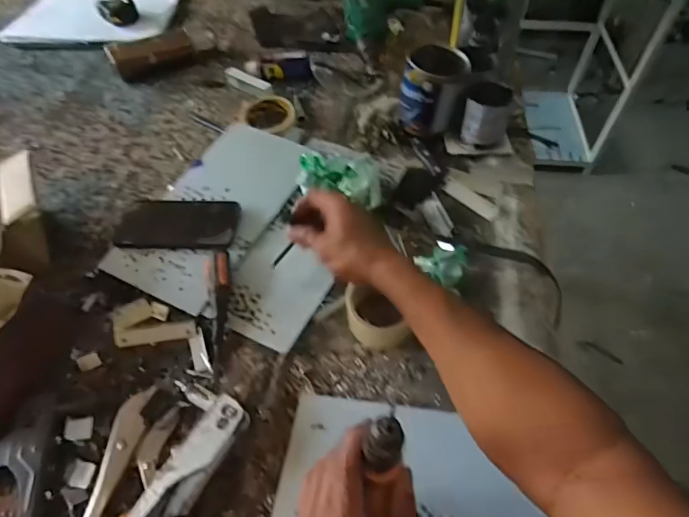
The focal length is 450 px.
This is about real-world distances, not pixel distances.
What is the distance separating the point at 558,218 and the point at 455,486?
53.38 inches

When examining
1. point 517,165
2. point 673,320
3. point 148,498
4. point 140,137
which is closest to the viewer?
point 148,498

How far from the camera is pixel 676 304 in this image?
1.386 meters

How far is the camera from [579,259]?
1544mm

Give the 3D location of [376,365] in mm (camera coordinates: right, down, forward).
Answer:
(40, 128, 542)

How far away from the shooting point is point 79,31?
1.009m

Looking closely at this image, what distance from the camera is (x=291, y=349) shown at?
551 mm

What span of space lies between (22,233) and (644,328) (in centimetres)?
164.0

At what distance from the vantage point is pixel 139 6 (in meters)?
1.043

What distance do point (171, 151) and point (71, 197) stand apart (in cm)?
16.8

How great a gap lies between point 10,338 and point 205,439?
0.796ft

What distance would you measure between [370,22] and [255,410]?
0.757 m

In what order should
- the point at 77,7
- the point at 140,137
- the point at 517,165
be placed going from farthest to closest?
the point at 77,7 → the point at 140,137 → the point at 517,165

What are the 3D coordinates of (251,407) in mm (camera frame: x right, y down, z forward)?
(-99, 161, 505)

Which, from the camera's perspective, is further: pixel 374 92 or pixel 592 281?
pixel 592 281

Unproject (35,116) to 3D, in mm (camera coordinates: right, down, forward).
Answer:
(-574, -267, 869)

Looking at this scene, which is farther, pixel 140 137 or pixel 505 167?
pixel 140 137

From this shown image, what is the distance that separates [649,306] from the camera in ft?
4.610

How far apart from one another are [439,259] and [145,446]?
1.241 ft

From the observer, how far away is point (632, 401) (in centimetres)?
141.0

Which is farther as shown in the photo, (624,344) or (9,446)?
(624,344)

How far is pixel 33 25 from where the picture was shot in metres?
1.038

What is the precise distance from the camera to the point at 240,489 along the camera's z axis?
470 mm
